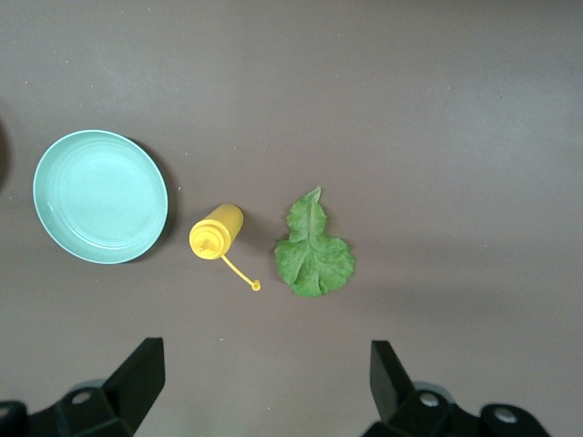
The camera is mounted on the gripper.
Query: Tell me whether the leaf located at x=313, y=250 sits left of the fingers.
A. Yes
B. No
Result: B. No
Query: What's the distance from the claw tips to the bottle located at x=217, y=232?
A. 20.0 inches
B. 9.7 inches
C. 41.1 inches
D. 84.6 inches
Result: B. 9.7 inches
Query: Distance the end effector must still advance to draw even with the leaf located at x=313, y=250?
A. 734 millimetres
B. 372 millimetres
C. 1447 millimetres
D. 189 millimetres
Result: B. 372 millimetres
